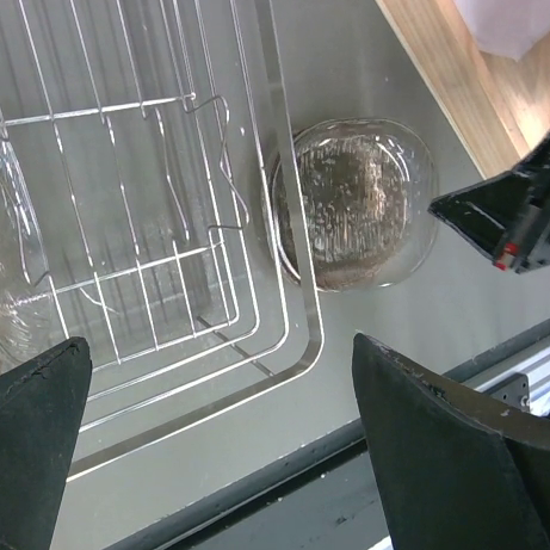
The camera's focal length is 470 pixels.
the dish rack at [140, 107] offset from the fingertips along pointing direction: 23.9 cm.
the dish rack lateral offset from jaws: 5.9 cm left.
